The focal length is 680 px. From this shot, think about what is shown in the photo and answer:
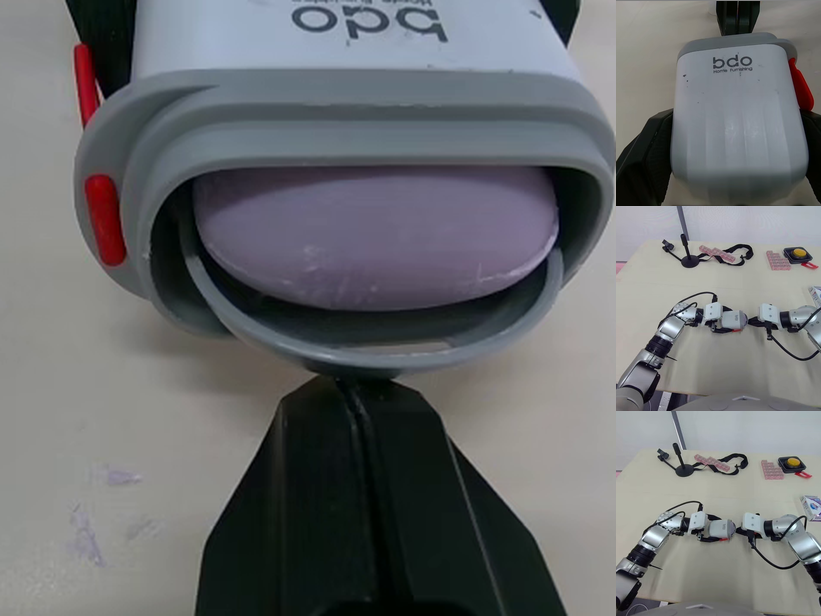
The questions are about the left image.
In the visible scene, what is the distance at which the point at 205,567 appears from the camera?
0.205ft

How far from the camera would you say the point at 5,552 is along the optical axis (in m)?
0.101

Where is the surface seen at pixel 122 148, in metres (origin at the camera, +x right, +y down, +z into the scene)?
(-0.024, -0.020, 0.086)

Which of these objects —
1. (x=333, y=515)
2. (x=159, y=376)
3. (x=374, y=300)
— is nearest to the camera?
(x=333, y=515)

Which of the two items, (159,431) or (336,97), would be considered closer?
(336,97)

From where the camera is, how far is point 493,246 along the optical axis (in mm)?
88

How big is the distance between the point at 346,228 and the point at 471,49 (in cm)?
3.1

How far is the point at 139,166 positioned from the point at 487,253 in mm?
45

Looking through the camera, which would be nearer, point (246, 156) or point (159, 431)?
point (246, 156)

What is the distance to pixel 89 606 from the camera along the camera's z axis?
0.099 metres

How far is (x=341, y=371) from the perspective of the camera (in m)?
0.085

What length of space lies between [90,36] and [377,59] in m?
0.048

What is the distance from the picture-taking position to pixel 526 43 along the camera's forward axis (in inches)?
3.81

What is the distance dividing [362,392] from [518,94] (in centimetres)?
4.2

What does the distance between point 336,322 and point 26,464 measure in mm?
59

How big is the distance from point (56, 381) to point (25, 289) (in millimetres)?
20

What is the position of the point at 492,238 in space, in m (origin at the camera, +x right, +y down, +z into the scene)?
(0.023, -0.009, 0.088)

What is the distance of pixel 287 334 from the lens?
86 millimetres

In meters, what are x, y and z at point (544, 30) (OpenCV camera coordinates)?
(0.035, -0.041, 0.103)

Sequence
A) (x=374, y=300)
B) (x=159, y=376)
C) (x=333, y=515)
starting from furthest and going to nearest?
(x=159, y=376), (x=374, y=300), (x=333, y=515)

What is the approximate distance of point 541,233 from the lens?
9.0 cm

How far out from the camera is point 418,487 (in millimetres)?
66

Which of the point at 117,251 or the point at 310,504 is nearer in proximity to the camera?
the point at 310,504
